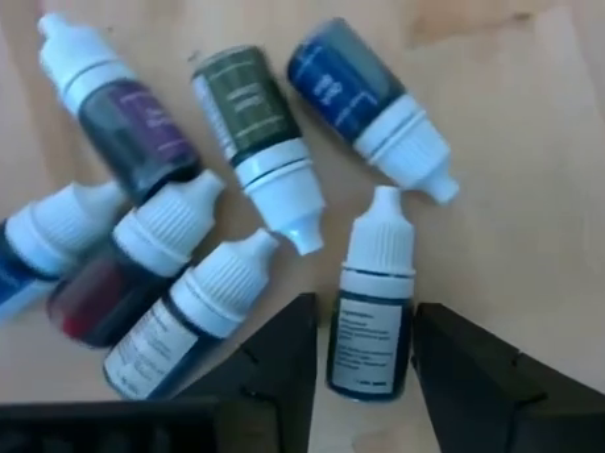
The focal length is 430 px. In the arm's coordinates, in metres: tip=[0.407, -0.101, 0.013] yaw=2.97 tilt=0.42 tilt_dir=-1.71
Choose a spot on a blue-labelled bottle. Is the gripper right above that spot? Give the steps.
Blue-labelled bottle: pixel (343, 79)
Where the gripper would land: (370, 315)
Offset right in the picture ≈ -0.007 m
Offset up in the picture ≈ 0.053 m
Picture right, in the arm's axes = (cos(yaw), sin(yaw)) = (cos(2.97), sin(2.97)) = (-0.985, 0.171)
Picture up, in the arm's axes = (-sin(yaw), cos(yaw)) = (-0.171, -0.985)
Move = offset right × picture right + offset up × picture up = -0.007 × (-0.985, 0.171) + 0.053 × (-0.171, -0.985) = (-0.002, -0.053) m
New position = tip + move = (0.407, -0.101) + (-0.002, -0.053) = (0.405, -0.154) m
Length of the move = √((-0.002)² + (-0.053)²) = 0.053 m
Lined up (within 0.02 m)? 0.053 ≥ 0.02, so no
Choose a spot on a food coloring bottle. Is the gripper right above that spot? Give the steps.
Food coloring bottle: pixel (199, 314)
Where the gripper would land: (370, 315)
Offset right in the picture ≈ -0.040 m
Offset up in the picture ≈ 0.001 m
Picture right, in the arm's axes = (cos(yaw), sin(yaw)) = (cos(2.97), sin(2.97)) = (-0.985, 0.171)
Picture up, in the arm's axes = (-sin(yaw), cos(yaw)) = (-0.171, -0.985)
Move = offset right × picture right + offset up × picture up = -0.040 × (-0.985, 0.171) + 0.001 × (-0.171, -0.985) = (0.039, -0.008) m
New position = tip + move = (0.407, -0.101) + (0.039, -0.008) = (0.446, -0.109) m
Length of the move = √(0.039² + (-0.008)²) = 0.040 m
Lined up (within 0.02 m)? 0.040 ≥ 0.02, so no
